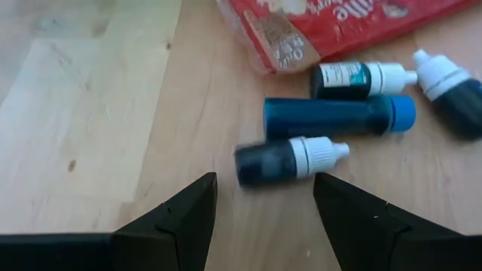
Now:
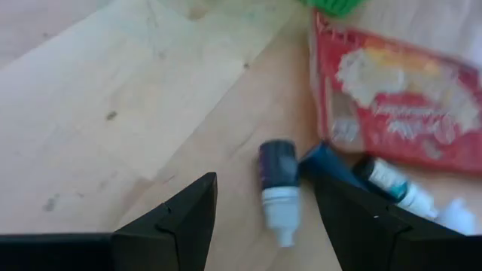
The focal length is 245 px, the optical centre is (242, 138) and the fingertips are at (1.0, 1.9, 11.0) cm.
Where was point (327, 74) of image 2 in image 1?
[245, 7]
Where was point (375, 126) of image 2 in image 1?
[322, 24]
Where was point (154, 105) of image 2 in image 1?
[103, 133]
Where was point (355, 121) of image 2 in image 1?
[296, 35]
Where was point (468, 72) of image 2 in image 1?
out of view
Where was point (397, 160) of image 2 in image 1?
[363, 45]
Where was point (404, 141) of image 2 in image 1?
[362, 19]
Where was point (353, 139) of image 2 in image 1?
[303, 53]
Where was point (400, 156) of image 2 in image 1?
[363, 40]
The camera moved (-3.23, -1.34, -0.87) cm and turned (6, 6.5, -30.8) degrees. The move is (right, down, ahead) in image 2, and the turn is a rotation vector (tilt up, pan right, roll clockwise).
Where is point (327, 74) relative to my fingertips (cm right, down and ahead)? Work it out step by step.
Match in image 1: (245, 7)
Lens distortion: small
With the camera's turn undone = (245, 7) rotated by (-6, -6.5, 30.8) degrees = (276, 50)
Shift in x = 276 − 327 = -51 px
Pixels from centre = 276 − 242 = 34 px
Depth = (focal length × move right − pixels from centre × move ahead) / shift = (245 × (-3.23) − 34 × (-0.87)) / (-51) = (-791.35 − (-29.58)) / (-51) = -761.77 / (-51) = 14.9 cm
Right of the camera = (x − centre x) × depth / focal length = (327 − 242) × 14.9 / 245 = 5.2 cm
Down from the camera = (y − centre y) × depth / focal length = (74 − 138) × 14.9 / 245 = -3.9 cm
From the fingertips = (right, down, depth) − fingertips = (5.2, -3.9, 14.9) − (1.0, 1.9, 11.0) = (4.2, -5.8, 3.9) cm
Would closing now pinch that exact spot? no
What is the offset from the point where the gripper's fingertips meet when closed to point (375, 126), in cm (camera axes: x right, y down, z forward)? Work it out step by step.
Match in image 1: (322, 24)
Lens distortion: small
With the camera's turn undone = (322, 24) rotated by (-6, -6.5, 30.8) degrees = (328, 102)
Shift in x = 328 − 375 = -47 px
Pixels from centre = 328 − 242 = 86 px
Depth = (focal length × move right − pixels from centre × move ahead) / shift = (245 × (-3.23) − 86 × (-0.87)) / (-47) = (-791.35 − (-74.82)) / (-47) = -716.53 / (-47) = 15.2 cm
Right of the camera = (x − centre x) × depth / focal length = (375 − 242) × 15.2 / 245 = 8.3 cm
Down from the camera = (y − centre y) × depth / focal length = (126 − 138) × 15.2 / 245 = -0.7 cm
From the fingertips = (right, down, depth) − fingertips = (8.3, -0.7, 15.2) − (1.0, 1.9, 11.0) = (7.3, -2.6, 4.2) cm
Would closing now pinch that exact spot? no
